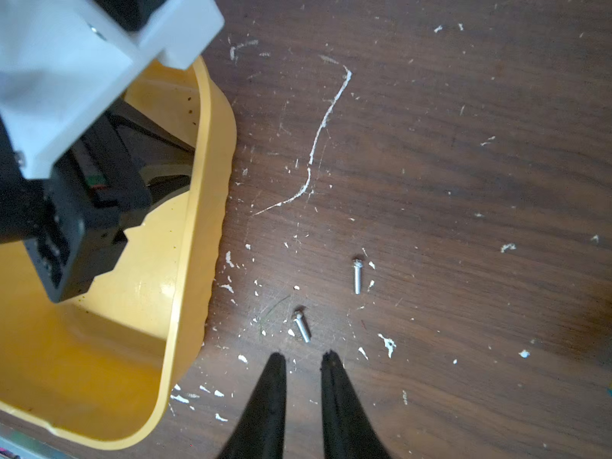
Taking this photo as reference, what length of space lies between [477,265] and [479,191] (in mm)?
49

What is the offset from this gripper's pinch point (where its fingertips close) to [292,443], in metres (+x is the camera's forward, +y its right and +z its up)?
(0.121, -0.010, -0.117)

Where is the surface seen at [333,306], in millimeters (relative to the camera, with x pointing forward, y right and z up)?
(202, 21, -56)

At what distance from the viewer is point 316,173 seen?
0.636ft

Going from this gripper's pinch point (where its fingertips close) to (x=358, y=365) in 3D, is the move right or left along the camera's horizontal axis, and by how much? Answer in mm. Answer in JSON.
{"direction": "right", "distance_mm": 43}

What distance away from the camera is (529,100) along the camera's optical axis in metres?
0.175

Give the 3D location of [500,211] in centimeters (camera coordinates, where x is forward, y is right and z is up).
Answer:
(18.3, 13.5, 1.2)

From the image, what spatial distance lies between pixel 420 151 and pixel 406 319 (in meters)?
0.116

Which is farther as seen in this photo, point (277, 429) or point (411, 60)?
point (411, 60)

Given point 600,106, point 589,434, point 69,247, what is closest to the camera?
point 69,247

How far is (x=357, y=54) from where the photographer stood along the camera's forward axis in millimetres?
183

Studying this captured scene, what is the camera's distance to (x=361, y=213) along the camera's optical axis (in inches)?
7.61

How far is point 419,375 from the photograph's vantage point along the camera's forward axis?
0.200m

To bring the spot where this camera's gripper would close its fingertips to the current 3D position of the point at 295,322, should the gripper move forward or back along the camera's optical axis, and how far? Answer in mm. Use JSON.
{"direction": "forward", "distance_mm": 110}

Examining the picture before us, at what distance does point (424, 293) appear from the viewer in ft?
0.636

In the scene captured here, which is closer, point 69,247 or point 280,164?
point 69,247

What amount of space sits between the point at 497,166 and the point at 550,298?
9.4cm

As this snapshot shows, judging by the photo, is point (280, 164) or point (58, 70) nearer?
point (58, 70)

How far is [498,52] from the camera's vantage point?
174mm

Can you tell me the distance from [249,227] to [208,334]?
0.304 feet

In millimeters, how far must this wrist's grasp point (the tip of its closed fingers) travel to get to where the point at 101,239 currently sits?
92

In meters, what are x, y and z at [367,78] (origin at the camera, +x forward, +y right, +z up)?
(0.184, 0.043, 0.101)

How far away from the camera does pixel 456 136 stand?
0.181m

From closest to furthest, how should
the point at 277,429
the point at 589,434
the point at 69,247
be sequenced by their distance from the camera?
the point at 277,429
the point at 69,247
the point at 589,434

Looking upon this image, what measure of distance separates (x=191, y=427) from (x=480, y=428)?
0.769 ft

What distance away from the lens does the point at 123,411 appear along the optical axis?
176 millimetres

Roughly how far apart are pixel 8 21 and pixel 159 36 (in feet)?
0.170
